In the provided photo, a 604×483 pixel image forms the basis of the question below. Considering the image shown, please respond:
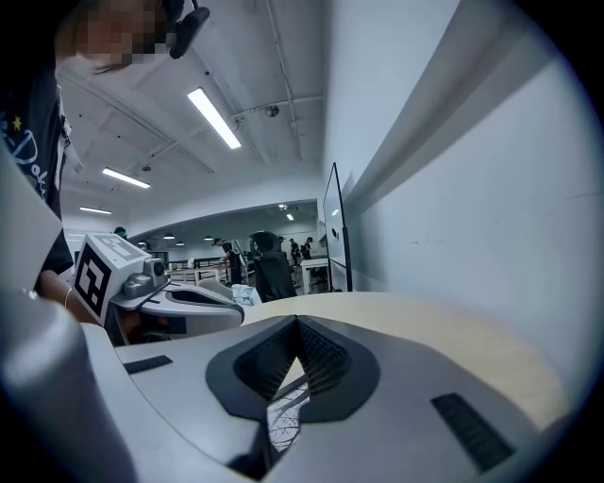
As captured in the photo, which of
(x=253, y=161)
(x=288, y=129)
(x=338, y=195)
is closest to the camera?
(x=338, y=195)

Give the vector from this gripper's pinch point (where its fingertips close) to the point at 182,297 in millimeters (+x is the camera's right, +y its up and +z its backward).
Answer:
(-140, -16, -35)

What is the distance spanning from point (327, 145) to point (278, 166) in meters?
1.544

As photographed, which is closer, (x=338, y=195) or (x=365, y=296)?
(x=365, y=296)

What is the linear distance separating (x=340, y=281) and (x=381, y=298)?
1.629 metres

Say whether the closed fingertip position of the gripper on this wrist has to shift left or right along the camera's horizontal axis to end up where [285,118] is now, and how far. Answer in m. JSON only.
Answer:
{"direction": "left", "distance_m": 0.222}

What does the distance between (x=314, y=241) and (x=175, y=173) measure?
426.3cm

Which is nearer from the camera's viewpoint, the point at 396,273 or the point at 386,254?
the point at 396,273

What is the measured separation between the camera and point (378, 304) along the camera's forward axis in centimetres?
53.3

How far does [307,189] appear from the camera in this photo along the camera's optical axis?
2.967m

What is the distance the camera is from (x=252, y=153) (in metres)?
2.691

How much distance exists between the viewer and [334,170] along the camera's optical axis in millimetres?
1109

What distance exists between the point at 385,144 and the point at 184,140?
3.236m

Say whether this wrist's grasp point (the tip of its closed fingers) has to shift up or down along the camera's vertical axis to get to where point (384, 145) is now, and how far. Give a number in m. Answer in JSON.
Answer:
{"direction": "up", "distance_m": 0.535}

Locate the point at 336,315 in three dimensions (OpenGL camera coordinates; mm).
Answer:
(145, -284, -506)

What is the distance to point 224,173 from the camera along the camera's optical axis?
302.0 cm

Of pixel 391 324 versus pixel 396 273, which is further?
pixel 396 273

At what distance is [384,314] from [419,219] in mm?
491

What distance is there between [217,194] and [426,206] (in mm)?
3726

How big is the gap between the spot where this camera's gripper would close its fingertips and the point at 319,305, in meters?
0.590

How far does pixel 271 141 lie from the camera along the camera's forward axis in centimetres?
236.6

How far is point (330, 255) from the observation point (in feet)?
6.268

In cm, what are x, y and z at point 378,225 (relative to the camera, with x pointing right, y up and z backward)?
(63.2, 13.6, -103.0)

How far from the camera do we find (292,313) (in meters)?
0.570

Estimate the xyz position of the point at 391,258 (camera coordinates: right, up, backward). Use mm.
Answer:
(644, -106, -885)

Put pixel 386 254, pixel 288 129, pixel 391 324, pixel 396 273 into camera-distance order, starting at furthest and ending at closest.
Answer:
pixel 288 129 → pixel 386 254 → pixel 396 273 → pixel 391 324

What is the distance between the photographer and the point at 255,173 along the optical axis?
3003 millimetres
